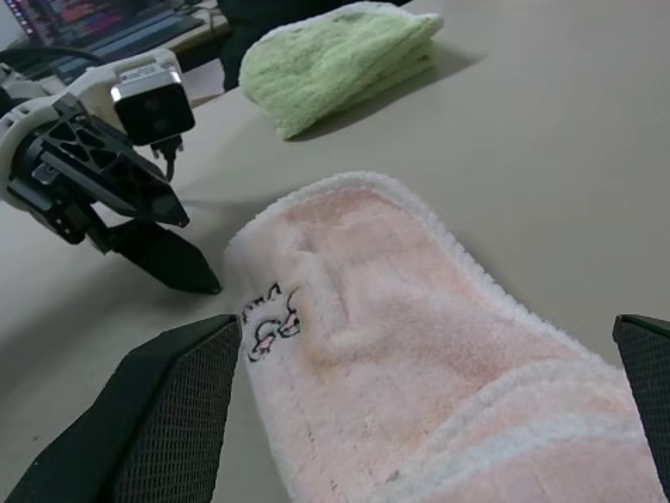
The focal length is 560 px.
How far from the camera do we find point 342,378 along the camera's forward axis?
0.706ft

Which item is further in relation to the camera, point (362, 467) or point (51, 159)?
point (51, 159)

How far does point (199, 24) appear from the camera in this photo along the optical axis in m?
1.073

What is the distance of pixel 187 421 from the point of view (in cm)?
7.6

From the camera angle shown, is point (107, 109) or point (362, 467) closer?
point (362, 467)

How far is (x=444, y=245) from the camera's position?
0.254 m

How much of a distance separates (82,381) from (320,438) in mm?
152

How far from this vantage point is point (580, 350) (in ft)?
0.603

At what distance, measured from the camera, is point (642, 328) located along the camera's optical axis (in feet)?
0.296

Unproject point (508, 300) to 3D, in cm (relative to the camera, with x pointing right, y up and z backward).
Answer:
(6.9, -2.0, -21.6)

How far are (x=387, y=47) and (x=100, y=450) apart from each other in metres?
0.423

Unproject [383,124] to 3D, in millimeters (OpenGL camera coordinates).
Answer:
(37, 94, -418)

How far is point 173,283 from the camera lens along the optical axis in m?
0.317

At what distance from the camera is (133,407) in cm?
6.7

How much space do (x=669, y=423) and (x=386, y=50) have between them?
401 millimetres

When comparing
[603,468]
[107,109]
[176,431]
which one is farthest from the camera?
[107,109]

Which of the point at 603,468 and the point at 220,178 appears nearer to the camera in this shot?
the point at 603,468

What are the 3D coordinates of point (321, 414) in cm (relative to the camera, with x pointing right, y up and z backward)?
(-0.5, -6.1, -20.6)

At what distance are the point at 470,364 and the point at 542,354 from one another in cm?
2.6

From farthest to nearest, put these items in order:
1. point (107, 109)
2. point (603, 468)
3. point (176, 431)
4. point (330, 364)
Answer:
point (107, 109), point (330, 364), point (603, 468), point (176, 431)

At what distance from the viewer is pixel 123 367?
3.00 inches

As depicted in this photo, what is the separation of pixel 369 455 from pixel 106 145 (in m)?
0.202

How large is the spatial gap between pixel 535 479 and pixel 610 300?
0.310ft
